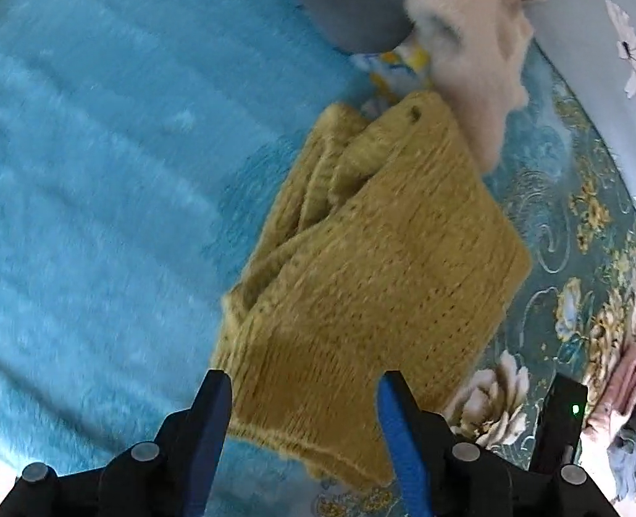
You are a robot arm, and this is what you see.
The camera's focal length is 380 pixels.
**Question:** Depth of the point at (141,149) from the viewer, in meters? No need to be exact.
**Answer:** 0.25 m

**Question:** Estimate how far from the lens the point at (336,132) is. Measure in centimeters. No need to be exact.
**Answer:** 28 cm

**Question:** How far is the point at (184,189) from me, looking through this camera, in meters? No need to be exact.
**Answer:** 0.26 m

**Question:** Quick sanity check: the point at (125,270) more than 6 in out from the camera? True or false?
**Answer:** true

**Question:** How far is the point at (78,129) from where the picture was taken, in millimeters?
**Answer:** 228 mm

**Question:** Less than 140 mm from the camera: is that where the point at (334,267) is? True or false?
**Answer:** false

